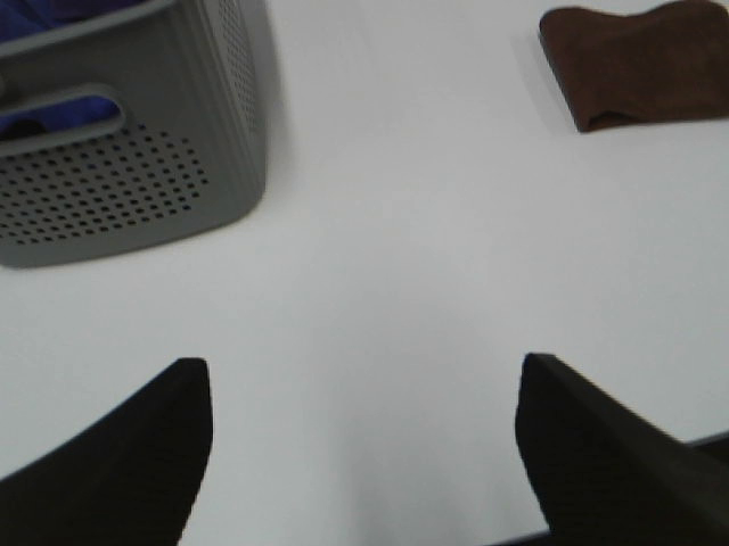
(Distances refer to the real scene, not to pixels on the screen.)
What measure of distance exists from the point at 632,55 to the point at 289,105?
32.9 centimetres

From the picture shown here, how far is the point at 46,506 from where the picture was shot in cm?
6.7

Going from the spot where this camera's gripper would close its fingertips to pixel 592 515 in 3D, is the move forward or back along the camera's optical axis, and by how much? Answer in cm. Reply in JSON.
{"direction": "back", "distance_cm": 3.2}

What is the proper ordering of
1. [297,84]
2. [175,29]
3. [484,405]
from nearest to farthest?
[175,29] → [484,405] → [297,84]

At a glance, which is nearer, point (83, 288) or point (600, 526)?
point (600, 526)

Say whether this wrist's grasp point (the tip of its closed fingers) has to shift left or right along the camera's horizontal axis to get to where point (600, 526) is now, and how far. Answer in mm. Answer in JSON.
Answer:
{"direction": "right", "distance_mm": 36}

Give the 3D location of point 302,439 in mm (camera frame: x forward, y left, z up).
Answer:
(360, 38, -122)

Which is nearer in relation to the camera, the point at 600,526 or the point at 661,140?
the point at 600,526

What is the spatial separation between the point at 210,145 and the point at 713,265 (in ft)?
1.206

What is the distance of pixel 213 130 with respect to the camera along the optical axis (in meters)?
0.380

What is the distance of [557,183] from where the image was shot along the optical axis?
0.462 metres

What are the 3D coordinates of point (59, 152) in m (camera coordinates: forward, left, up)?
(0.354, 0.189, 0.060)

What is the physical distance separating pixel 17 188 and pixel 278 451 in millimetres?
240

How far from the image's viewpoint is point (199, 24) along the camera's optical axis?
324 millimetres

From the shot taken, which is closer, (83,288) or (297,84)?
(83,288)

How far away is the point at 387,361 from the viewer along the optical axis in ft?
1.265

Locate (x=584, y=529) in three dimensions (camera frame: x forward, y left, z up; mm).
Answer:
(92, -36, -45)

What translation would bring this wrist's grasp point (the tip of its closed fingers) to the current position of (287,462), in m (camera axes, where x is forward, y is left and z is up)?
(0.232, 0.047, -0.102)

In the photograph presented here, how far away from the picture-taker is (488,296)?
408mm

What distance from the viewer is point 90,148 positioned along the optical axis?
1.171ft

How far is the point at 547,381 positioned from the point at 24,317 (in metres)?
0.435

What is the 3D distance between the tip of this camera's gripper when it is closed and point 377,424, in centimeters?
25.4

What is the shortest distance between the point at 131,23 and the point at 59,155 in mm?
106

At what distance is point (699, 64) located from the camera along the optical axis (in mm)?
525

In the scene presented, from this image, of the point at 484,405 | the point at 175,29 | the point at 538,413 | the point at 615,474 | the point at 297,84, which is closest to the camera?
the point at 615,474

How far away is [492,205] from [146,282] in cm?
28.0

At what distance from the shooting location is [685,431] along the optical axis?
1.131 feet
